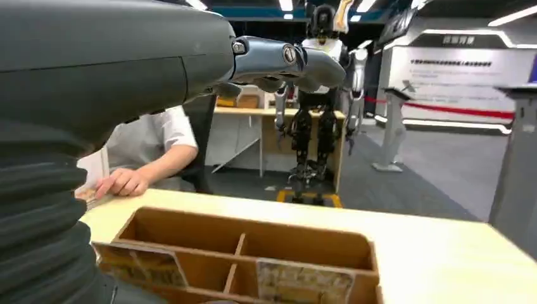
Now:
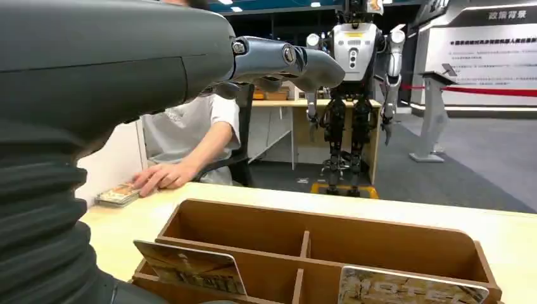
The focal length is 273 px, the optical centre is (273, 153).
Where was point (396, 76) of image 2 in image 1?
[359, 91]
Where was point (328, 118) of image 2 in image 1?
[296, 128]
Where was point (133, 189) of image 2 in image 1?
[94, 196]
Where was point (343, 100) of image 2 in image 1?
[310, 111]
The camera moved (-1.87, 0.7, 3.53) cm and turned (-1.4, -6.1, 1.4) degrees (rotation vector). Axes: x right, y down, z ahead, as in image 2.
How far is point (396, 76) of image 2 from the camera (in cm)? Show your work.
In image 1: (359, 91)
Lens distortion: small
Without the rotation = (359, 91) rotated by (1.4, 6.1, -1.4) degrees = (391, 79)
Disparity in x = 391 − 396 = -5 px, too small to triangulate
Depth by eye ≈ 158.1 cm
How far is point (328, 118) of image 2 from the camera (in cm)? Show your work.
In image 1: (296, 128)
Lens distortion: small
Without the rotation = (296, 128) rotated by (1.4, 6.1, -1.4) degrees = (325, 120)
Disparity in x = 325 − 328 = -3 px, too small to triangulate
Depth by eye ≈ 181.0 cm
